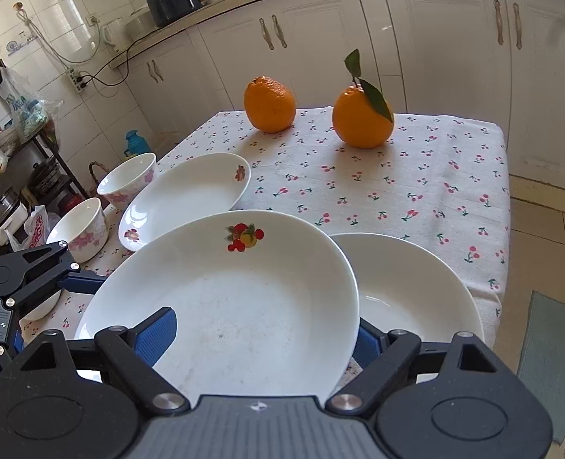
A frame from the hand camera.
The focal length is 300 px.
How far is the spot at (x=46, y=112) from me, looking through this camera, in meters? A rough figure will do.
Depth: 0.99 m.

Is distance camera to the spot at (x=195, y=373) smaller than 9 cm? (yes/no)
No.

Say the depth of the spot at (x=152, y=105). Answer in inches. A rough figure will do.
The camera is 68 in from the spot at (x=152, y=105).

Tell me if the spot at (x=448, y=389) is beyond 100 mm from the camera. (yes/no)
No.

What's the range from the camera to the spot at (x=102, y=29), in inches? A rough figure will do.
Its depth is about 53 in.

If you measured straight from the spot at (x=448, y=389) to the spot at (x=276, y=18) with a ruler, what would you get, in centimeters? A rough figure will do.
Best guess: 120 cm.

